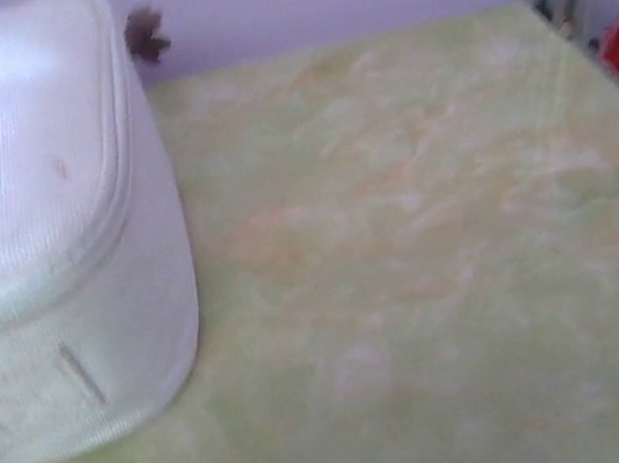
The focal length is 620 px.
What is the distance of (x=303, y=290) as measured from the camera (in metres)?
0.283

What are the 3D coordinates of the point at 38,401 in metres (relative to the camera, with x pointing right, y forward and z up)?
(-0.094, 0.223, -0.060)

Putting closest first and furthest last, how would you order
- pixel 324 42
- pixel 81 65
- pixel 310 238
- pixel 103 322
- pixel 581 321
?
1. pixel 103 322
2. pixel 581 321
3. pixel 81 65
4. pixel 310 238
5. pixel 324 42

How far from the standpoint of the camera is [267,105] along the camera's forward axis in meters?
0.401

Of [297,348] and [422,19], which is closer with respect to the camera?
[297,348]

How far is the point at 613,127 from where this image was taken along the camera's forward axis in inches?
13.05

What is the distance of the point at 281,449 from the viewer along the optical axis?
22.9 cm

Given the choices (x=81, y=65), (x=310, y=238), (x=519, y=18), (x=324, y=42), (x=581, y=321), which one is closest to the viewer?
(x=581, y=321)

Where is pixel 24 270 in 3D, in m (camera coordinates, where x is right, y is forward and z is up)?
(-0.083, 0.187, -0.011)

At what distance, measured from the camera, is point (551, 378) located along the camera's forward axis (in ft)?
0.753

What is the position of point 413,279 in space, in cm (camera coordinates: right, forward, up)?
(4.7, 27.7, -2.2)

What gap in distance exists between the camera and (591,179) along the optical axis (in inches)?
12.01

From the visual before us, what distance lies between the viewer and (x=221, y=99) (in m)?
0.415

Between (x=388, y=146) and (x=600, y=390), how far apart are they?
18.1 centimetres

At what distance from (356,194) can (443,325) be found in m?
0.097

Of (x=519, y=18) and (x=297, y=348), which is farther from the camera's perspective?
(x=519, y=18)

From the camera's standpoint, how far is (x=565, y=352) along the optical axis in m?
0.236

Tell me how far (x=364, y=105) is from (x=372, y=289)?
0.150 m

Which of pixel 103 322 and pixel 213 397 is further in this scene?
pixel 213 397

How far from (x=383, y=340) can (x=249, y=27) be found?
0.940 ft

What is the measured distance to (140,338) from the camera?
226 millimetres

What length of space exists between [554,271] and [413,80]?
7.10 inches

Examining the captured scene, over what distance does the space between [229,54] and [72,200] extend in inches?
11.47
